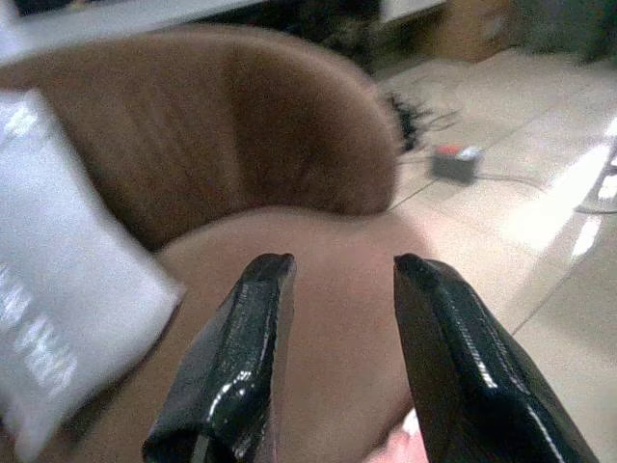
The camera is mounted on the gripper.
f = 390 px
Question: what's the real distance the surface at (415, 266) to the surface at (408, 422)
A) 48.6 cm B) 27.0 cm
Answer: A) 48.6 cm

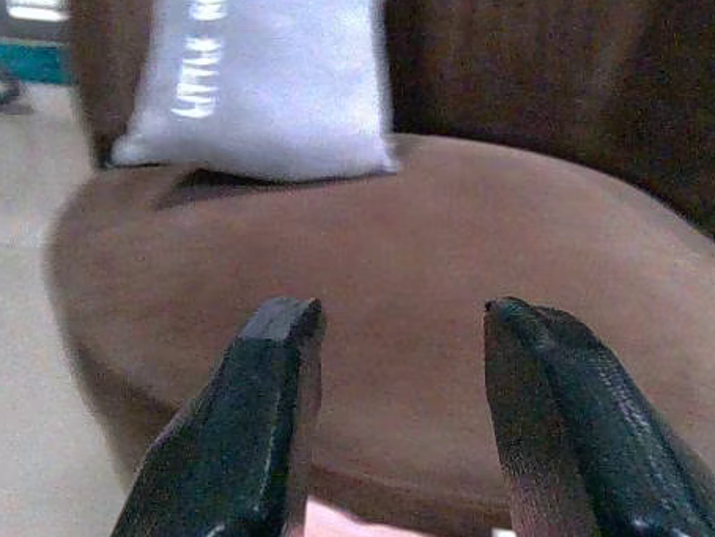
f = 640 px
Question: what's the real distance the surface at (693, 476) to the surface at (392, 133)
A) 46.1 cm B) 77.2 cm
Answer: B) 77.2 cm

